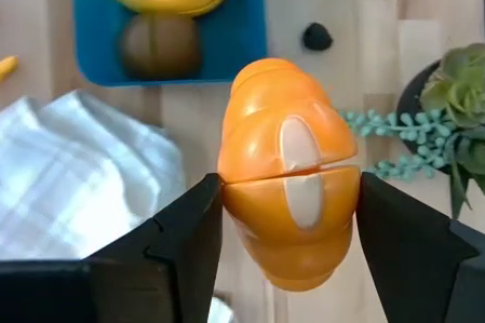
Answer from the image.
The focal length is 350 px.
Is the width of the small dark ball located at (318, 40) over 1 cm?
(a) Yes (b) No
(a) Yes

which direction does the small dark ball have to move sideways to be centered in the pic?
(a) right (b) left
(b) left

